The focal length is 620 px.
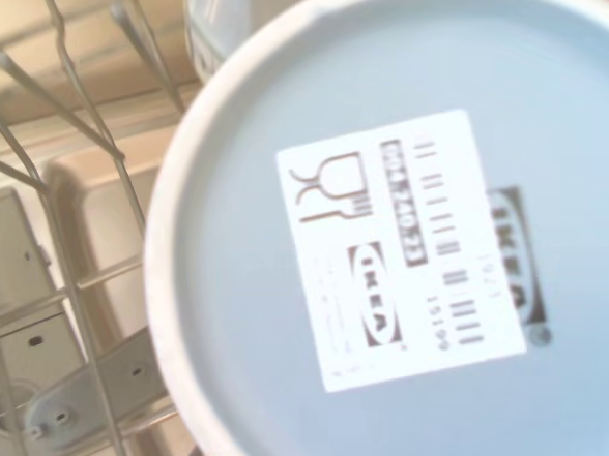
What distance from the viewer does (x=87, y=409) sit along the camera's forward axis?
0.27m

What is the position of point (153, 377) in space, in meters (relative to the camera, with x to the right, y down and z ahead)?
(-0.066, 0.066, 0.274)

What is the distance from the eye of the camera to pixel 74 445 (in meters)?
0.27

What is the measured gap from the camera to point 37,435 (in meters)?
0.27

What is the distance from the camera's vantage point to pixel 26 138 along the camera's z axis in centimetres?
50.5

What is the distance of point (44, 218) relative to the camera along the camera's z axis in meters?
0.49

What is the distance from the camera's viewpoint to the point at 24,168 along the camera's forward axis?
49.1 cm

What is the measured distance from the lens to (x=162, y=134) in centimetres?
50.6

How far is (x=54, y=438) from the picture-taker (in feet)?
0.89

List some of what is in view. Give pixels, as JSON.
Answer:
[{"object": "pale printed label", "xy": [410, 247]}]
